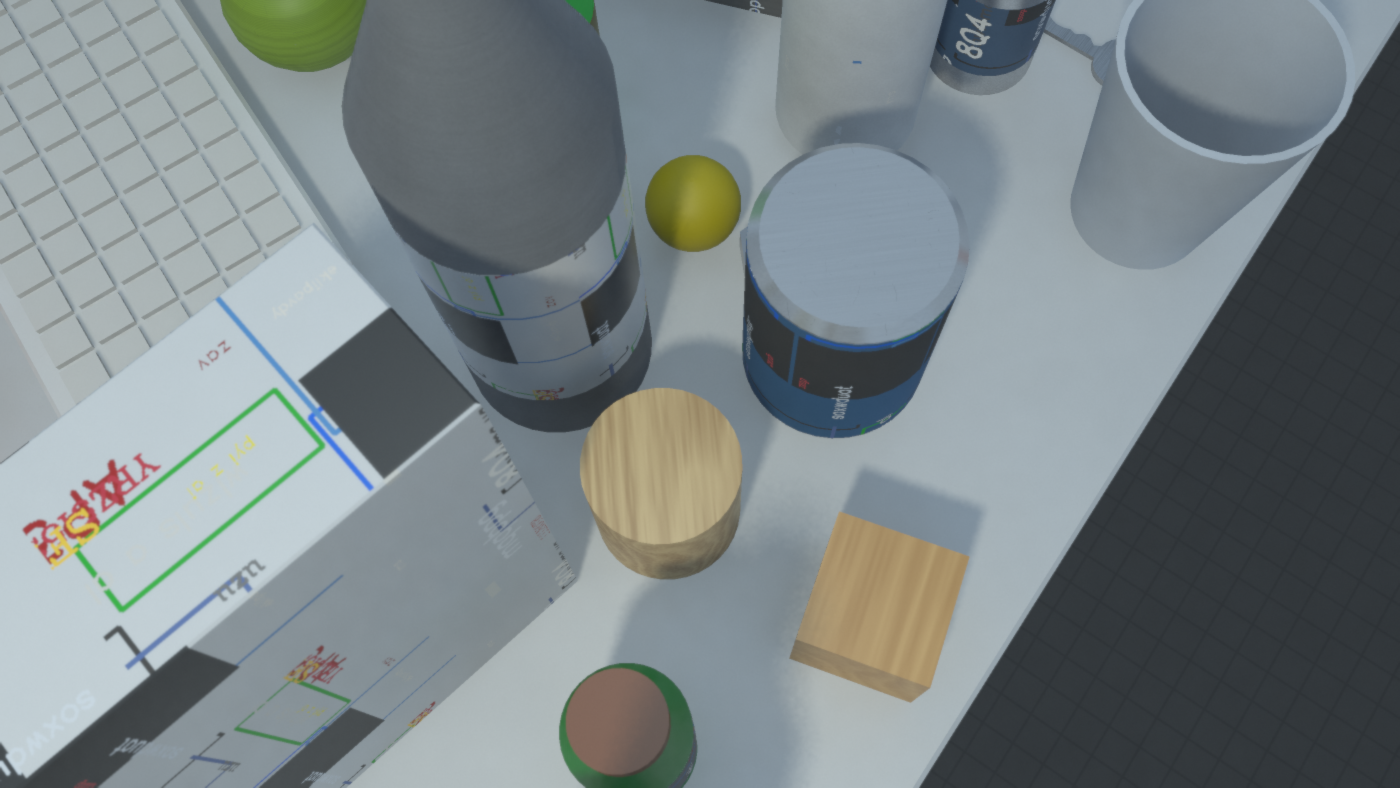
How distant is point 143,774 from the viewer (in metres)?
0.31

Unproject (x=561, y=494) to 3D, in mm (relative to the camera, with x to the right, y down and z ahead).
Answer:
(-55, 40, 504)

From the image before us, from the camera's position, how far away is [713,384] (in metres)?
0.52

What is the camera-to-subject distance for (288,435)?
292 millimetres

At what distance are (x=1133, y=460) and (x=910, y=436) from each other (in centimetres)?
104.3

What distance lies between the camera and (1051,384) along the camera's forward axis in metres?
0.52

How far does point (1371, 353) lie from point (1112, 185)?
47.39 inches

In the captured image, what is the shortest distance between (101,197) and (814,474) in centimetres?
32.0

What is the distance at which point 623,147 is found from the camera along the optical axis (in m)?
0.38

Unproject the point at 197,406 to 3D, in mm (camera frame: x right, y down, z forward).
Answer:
(-117, 3, 295)

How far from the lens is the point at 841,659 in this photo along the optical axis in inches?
17.35

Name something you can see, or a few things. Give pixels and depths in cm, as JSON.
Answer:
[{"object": "block", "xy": [880, 608], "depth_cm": 43.9}, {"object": "can", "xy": [848, 286], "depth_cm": 41.2}]

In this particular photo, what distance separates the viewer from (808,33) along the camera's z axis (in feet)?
1.54

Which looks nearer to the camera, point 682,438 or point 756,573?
point 682,438

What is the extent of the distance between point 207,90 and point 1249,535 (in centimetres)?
124.9

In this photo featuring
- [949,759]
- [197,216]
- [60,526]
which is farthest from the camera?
[949,759]

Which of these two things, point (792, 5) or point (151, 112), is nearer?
point (792, 5)

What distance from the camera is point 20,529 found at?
286mm
